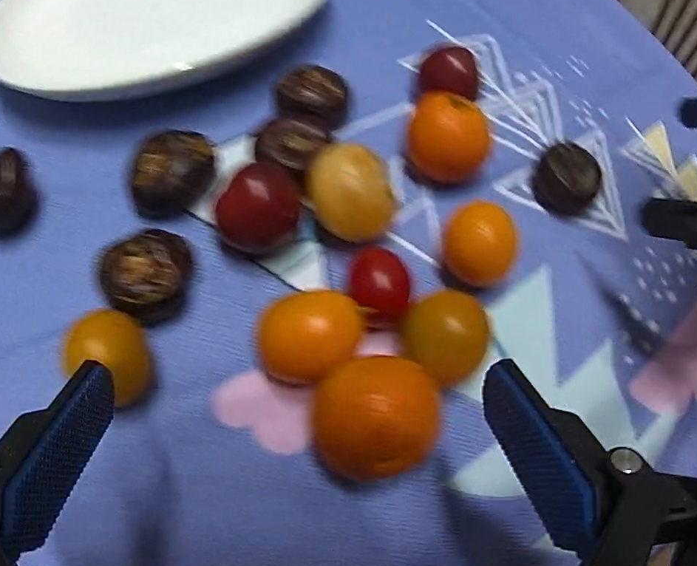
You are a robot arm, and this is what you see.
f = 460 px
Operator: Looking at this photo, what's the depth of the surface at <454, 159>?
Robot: Looking through the camera, the surface at <454, 159> is about 20 centimeters away.
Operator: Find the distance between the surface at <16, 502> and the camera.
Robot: The picture puts the surface at <16, 502> at a depth of 6 centimeters.
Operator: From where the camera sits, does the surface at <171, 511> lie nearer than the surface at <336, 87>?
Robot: yes
